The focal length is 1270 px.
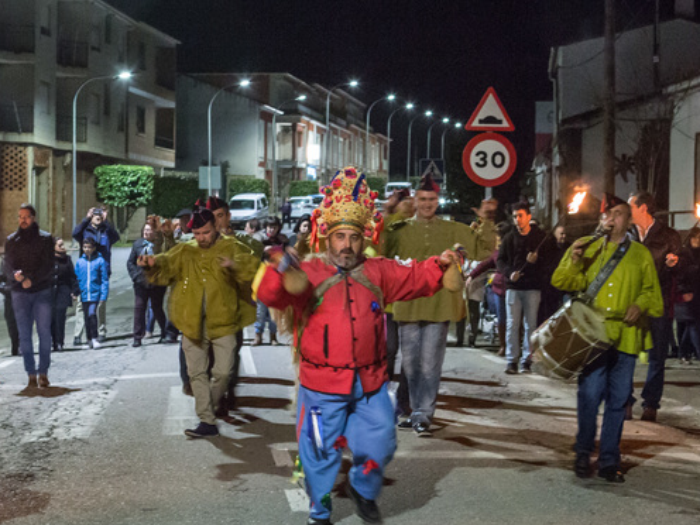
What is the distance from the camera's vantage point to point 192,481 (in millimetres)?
8190

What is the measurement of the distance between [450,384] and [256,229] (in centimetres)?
1110

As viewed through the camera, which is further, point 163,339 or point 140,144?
point 140,144

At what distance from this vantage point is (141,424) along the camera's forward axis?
1079cm

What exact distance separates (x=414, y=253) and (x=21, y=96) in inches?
1717

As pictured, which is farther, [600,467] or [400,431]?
[400,431]

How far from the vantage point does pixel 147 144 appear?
64136 mm

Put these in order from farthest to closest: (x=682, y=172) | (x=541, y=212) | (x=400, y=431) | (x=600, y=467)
1. (x=541, y=212)
2. (x=682, y=172)
3. (x=400, y=431)
4. (x=600, y=467)

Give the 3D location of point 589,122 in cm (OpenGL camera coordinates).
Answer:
(751, 441, -4003)

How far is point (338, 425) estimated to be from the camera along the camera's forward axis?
6.80m

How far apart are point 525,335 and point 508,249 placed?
122 cm

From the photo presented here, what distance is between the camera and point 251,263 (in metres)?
10.1

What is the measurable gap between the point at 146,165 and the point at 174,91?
299 inches

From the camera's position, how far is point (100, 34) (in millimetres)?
56569

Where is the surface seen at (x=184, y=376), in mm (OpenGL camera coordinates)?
(-1593, -1092, -12145)

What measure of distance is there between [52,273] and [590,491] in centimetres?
723

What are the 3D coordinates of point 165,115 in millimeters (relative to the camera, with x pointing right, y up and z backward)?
(-10014, 8008, -69172)

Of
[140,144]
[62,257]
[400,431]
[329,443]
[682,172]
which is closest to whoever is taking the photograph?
[329,443]

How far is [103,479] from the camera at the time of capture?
8367 mm

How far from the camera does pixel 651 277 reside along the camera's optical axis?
8.53 m

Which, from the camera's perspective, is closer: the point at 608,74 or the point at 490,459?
the point at 490,459

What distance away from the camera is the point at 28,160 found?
50.8 m

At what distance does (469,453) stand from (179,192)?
5382cm
